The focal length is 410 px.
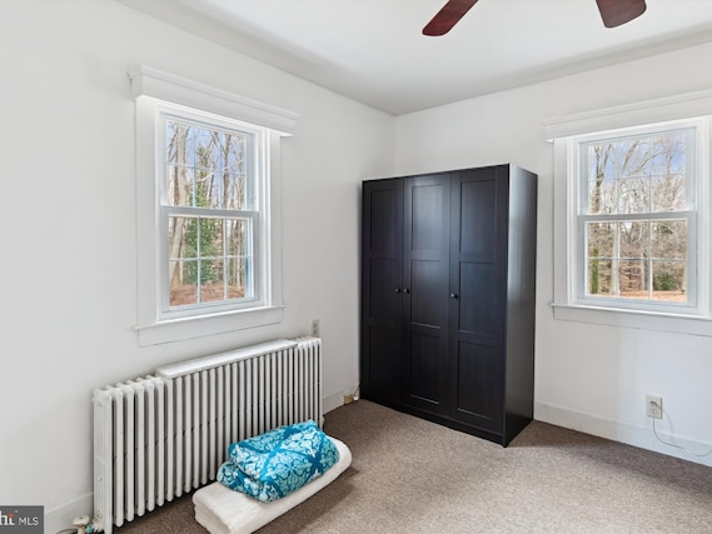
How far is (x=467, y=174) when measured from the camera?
2.91 metres

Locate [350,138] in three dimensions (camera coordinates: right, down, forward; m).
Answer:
(-0.04, -1.09, 3.49)

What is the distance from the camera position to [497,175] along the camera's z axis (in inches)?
109

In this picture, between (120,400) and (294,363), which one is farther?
(294,363)

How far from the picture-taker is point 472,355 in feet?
9.57

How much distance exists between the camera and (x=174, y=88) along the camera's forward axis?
223 cm

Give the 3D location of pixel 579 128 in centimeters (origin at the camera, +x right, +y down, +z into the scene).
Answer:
(157, -97, 288)

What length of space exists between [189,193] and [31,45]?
3.11 feet

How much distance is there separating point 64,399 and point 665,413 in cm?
348

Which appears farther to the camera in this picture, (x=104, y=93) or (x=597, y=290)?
(x=597, y=290)

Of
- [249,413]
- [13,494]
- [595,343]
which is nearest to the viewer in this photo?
[13,494]

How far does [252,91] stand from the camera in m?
2.73

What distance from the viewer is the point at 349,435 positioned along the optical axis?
291 centimetres

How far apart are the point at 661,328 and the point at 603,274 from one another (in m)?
0.50

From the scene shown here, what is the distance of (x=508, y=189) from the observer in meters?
2.72

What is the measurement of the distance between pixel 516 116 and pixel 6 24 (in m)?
3.11

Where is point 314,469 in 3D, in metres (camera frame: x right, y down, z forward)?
(-0.22, 1.09, 2.22)

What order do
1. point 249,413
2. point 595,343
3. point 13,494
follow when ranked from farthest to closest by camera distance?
point 595,343
point 249,413
point 13,494

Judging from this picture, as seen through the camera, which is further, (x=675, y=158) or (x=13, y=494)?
(x=675, y=158)

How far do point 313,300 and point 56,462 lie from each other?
1.78 metres

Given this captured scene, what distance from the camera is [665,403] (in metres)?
2.67

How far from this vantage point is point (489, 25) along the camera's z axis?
7.52 feet

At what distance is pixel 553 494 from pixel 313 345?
1.66m
